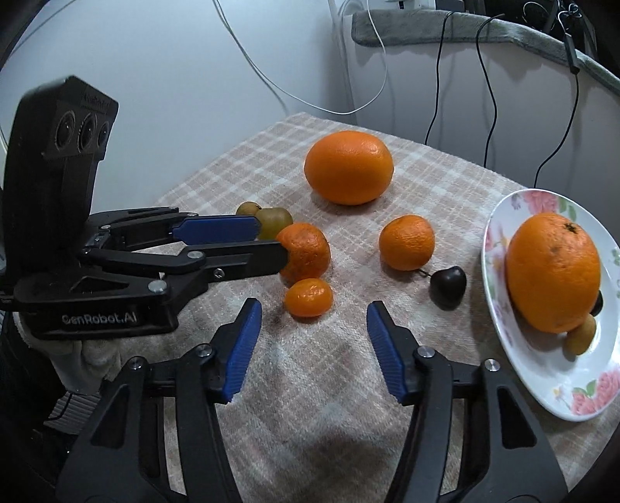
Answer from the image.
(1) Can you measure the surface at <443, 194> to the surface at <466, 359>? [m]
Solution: 0.146 m
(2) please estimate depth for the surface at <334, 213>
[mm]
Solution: 206 mm
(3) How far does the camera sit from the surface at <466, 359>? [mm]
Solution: 105 mm
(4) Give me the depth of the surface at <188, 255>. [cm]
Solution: 9.5 cm
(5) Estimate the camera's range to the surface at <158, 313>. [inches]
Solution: 2.7 in
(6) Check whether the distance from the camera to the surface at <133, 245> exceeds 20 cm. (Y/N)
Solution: N
